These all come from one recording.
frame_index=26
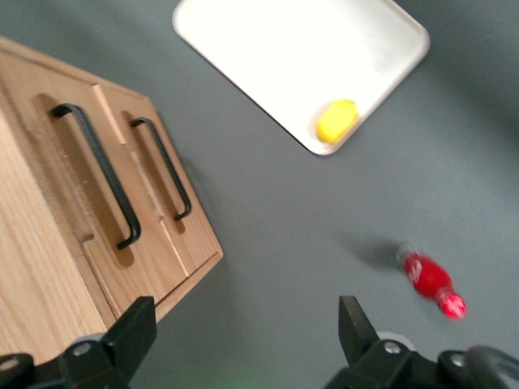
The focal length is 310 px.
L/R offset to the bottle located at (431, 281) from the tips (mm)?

241 mm to the right to line up with the bottle located at (431, 281).

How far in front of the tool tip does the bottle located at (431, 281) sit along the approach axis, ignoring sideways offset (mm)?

266 mm in the pointing direction.

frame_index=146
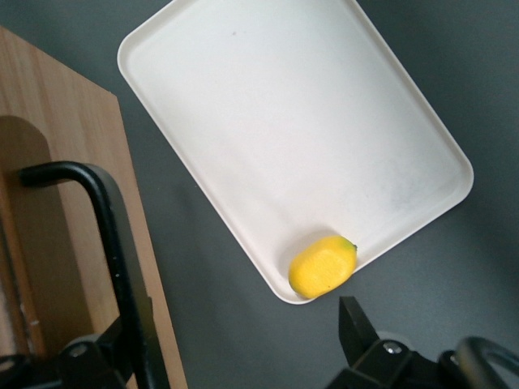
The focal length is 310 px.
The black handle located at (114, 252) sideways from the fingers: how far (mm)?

It comes to 42 mm to the left.

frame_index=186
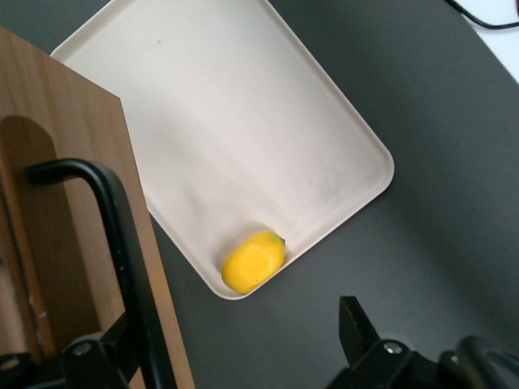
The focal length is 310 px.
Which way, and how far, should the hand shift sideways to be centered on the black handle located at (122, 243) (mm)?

Something like 40 mm to the left.

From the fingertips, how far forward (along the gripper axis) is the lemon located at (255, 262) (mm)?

184 mm along the approach axis.

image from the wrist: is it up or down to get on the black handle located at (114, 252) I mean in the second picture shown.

The answer is up.

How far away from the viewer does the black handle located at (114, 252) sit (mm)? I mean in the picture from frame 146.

Depth: 109 mm.

